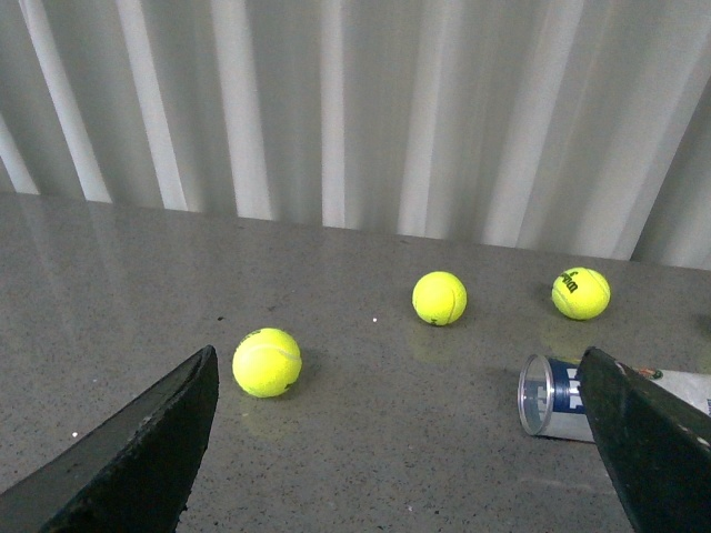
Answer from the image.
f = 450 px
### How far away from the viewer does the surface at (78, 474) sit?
approx. 62 mm

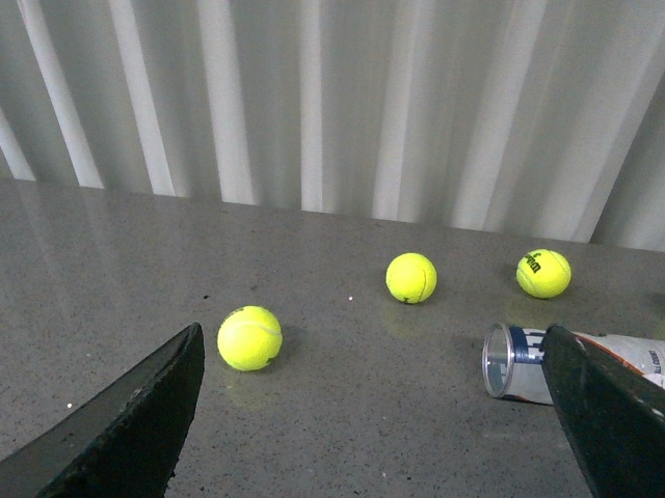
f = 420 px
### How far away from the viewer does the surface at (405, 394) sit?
approx. 429 mm

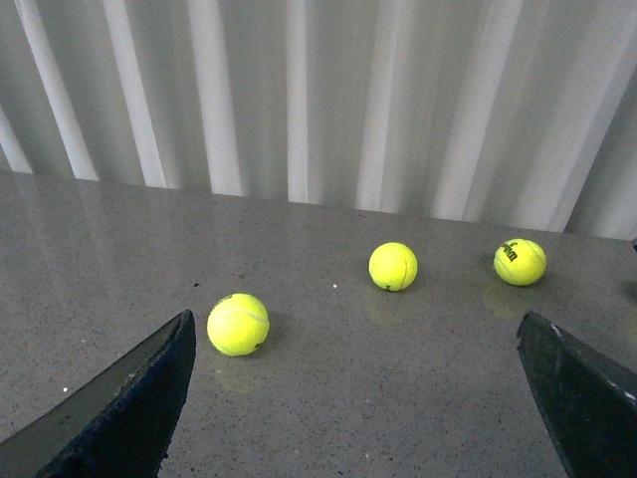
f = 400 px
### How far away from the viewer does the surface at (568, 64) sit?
approx. 598 mm

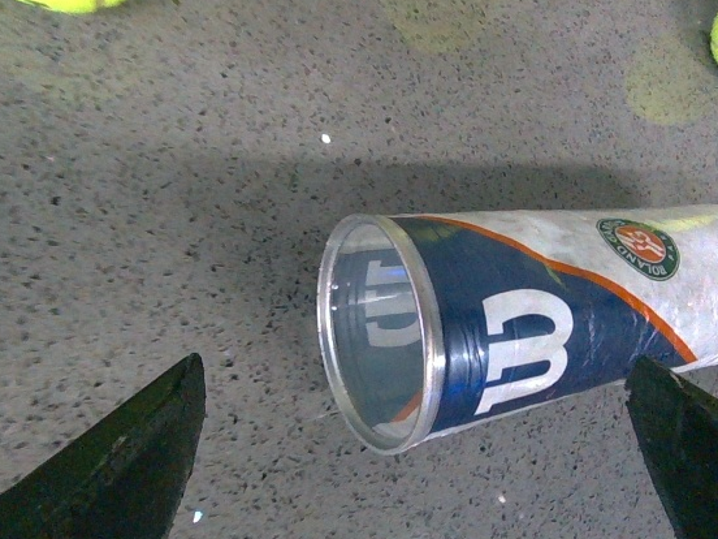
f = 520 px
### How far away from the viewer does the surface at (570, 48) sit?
approx. 278 mm

